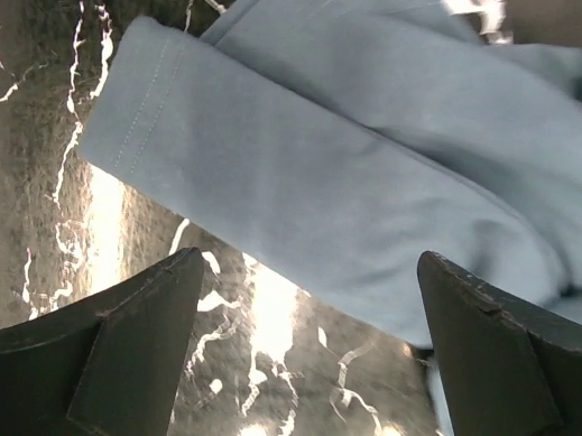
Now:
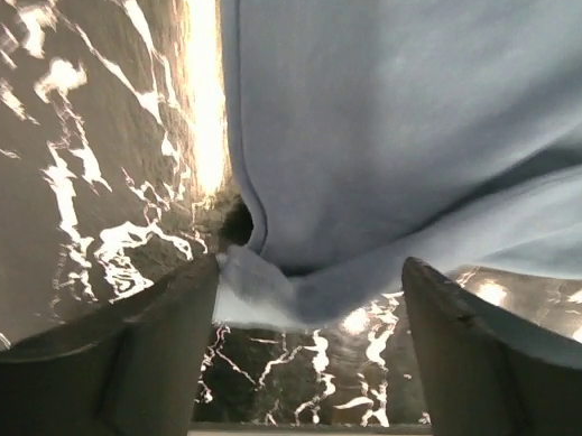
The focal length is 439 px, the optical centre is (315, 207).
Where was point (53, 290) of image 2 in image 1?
out of view
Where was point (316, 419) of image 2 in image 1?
out of view
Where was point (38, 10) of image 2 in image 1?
out of view
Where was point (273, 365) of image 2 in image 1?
out of view
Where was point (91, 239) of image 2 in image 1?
out of view
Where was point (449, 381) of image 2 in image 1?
on the gripper
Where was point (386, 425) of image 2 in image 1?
out of view
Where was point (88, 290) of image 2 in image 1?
out of view
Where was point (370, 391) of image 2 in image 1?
out of view
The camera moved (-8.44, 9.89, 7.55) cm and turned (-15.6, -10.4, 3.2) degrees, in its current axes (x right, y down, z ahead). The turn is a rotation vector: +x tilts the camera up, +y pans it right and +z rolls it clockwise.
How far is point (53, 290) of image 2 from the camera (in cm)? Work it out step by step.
Match in image 1: out of view, so can't triangulate
Depth ≈ 22.9 cm
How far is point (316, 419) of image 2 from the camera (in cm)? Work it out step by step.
Match in image 1: out of view, so can't triangulate
Depth ≈ 29.3 cm
